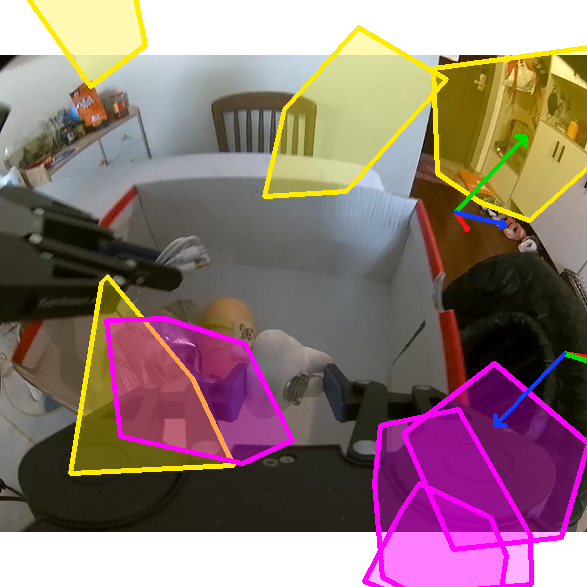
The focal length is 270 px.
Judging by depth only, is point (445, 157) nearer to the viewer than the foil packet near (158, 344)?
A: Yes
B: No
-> B
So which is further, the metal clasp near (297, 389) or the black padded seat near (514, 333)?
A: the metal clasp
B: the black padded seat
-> B
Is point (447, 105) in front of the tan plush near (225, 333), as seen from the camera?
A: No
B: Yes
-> A
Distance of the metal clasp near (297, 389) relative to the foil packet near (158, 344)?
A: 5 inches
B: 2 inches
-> A
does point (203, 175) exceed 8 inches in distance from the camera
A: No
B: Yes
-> B
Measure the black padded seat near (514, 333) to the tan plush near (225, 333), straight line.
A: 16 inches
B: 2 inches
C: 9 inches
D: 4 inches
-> A
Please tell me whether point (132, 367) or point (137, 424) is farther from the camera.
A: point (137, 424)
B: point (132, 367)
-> B
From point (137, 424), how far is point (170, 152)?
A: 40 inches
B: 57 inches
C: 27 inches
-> B
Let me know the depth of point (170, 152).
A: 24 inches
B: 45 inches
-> B
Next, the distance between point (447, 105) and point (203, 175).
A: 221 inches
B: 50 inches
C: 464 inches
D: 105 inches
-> D
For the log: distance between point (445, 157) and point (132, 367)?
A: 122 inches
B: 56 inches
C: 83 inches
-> A
